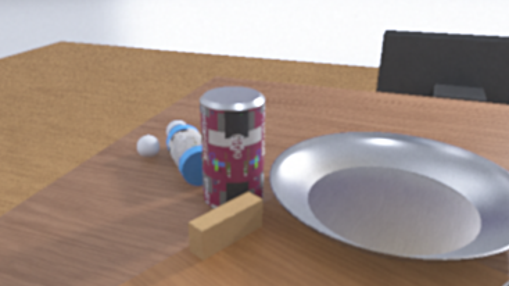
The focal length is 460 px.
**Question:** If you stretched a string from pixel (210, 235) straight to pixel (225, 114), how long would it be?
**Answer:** 11.3cm.

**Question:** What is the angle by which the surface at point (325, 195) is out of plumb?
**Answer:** 90 deg.

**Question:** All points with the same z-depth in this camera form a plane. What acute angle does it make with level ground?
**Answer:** 66 deg.

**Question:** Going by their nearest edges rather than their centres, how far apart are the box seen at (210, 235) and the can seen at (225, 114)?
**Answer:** 0.9cm.

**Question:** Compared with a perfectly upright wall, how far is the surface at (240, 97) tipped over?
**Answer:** 89 deg.

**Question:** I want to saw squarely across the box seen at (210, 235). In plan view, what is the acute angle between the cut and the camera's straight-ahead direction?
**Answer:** 46 deg.

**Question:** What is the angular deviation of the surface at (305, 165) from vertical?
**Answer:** 60 deg.

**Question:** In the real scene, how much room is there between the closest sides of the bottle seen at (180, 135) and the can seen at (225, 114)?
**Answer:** 1.2cm.

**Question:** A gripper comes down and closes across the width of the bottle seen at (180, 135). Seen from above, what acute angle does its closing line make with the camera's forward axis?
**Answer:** 68 deg.

